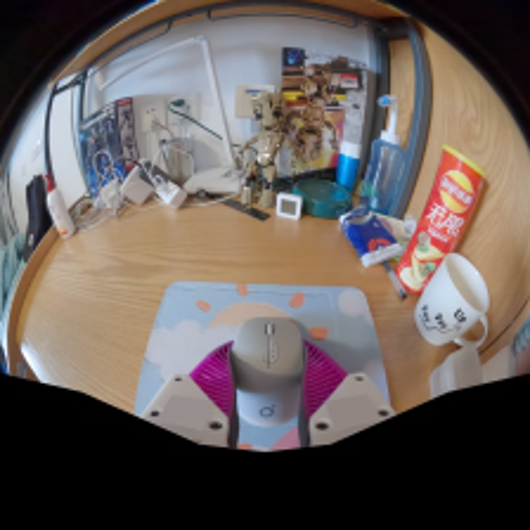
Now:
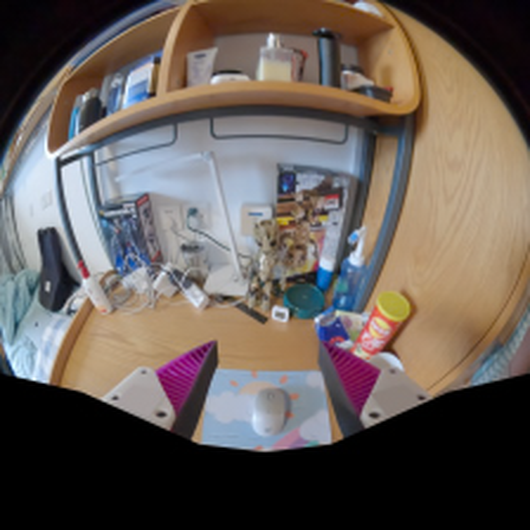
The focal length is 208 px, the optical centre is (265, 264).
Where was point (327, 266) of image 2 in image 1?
[351, 151]
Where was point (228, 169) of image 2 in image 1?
[224, 58]
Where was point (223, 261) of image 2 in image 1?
[213, 163]
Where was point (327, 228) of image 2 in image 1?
[347, 110]
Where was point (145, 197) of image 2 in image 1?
[127, 100]
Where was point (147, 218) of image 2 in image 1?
[127, 121]
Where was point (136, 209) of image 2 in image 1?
[115, 109]
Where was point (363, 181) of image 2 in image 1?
[381, 75]
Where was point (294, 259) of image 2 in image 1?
[306, 147]
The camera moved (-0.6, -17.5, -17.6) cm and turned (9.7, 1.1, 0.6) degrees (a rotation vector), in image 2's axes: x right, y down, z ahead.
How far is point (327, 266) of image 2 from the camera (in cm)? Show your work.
Same point in image 1: (351, 151)
Lens distortion: too large to triangulate
Depth ≈ 56.8 cm
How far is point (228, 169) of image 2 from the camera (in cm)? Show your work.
Same point in image 1: (224, 58)
Lens distortion: too large to triangulate
Depth ≈ 53.7 cm
